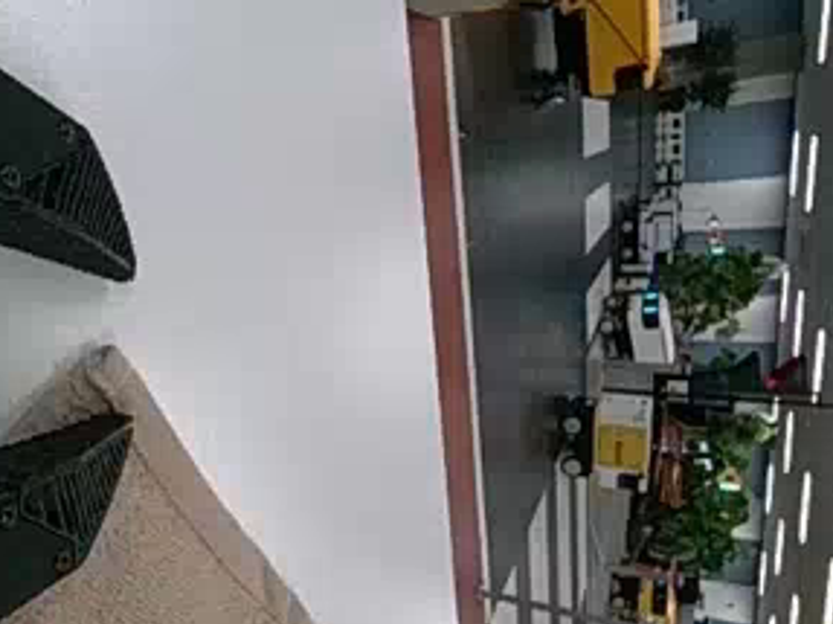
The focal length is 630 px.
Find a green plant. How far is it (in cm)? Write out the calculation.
Position in the image: (709, 282)
Opposite edges: (714, 258), (718, 333)
Apparent span = √((718 − 714)² + (333 − 258)²) = 75 px
Physical span ≈ 101.3 cm
Depth = focal length × physical span / apparent span = 630 × 101.3 / 75 = 850.9 cm
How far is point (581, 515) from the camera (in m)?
6.30
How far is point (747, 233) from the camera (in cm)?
1235.3
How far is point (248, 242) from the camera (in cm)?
25.7
